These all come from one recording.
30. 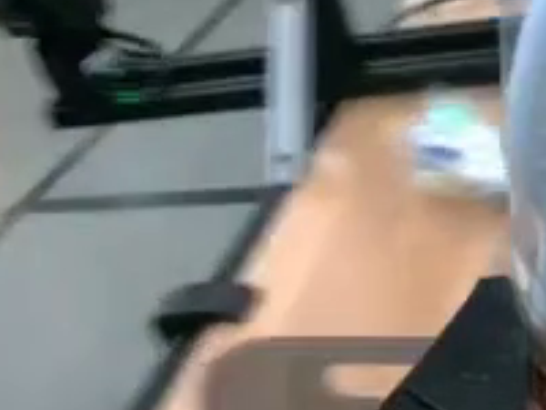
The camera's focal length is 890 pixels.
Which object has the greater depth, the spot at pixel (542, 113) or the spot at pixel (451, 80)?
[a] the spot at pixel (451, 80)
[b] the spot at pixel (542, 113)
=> a
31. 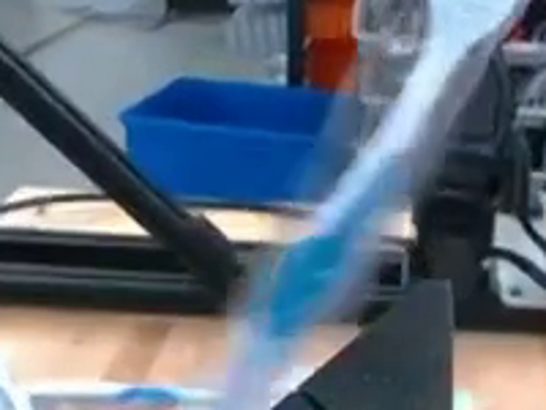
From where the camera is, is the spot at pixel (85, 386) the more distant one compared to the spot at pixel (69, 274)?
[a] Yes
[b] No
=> b
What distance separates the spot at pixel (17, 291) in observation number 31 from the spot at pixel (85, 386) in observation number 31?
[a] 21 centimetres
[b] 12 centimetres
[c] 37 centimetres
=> b
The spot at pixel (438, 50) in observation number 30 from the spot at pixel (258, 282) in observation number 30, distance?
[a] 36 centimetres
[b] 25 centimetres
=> b
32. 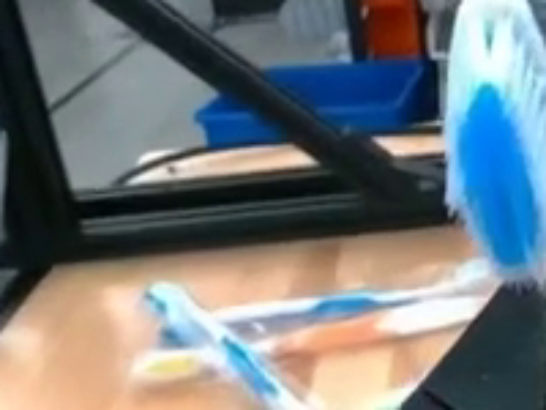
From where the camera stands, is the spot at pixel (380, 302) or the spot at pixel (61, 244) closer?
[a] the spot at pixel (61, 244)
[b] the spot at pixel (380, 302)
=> b
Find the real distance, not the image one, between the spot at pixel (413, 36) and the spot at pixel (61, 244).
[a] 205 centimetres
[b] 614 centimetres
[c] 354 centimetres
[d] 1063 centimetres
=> a
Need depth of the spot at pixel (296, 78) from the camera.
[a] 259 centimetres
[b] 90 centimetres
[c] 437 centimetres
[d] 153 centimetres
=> a
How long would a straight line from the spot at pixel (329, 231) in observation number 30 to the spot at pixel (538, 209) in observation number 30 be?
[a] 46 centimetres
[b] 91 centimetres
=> a
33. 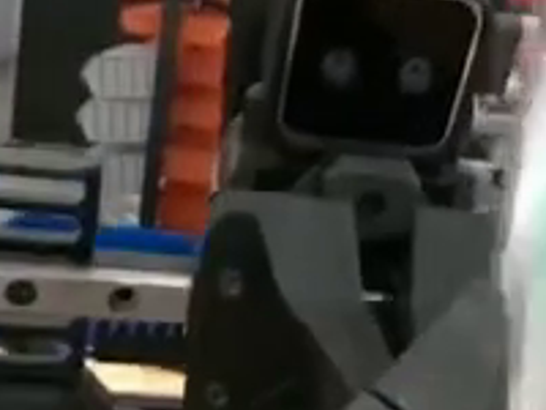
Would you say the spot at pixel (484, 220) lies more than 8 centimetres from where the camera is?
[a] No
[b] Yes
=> b
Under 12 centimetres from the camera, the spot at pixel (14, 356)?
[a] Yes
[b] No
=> b
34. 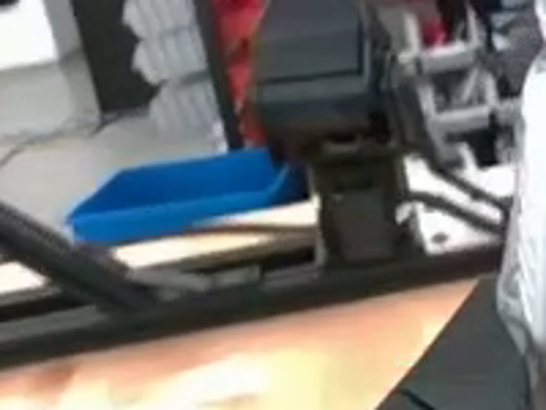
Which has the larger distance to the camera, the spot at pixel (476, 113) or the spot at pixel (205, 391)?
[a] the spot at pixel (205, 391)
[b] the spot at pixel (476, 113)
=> b
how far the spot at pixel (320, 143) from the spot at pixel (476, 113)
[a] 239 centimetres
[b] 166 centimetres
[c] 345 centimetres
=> b
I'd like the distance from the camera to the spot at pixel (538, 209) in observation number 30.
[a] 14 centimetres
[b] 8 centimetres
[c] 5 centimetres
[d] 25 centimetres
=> b
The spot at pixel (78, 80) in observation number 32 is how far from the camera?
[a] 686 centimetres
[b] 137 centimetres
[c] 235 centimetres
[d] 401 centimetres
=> d
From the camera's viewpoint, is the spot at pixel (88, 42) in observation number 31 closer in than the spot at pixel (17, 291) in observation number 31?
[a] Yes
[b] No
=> b
